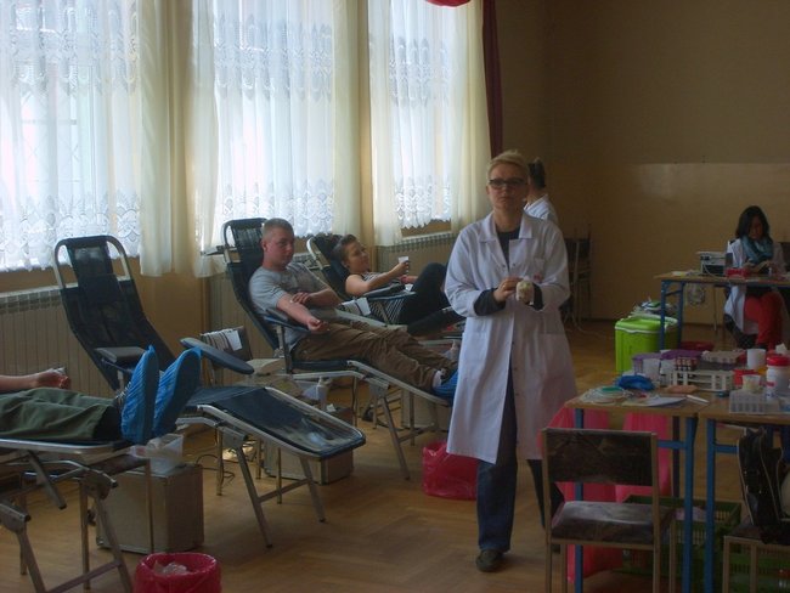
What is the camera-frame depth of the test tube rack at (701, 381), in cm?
556.0
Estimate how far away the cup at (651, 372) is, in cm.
569.5
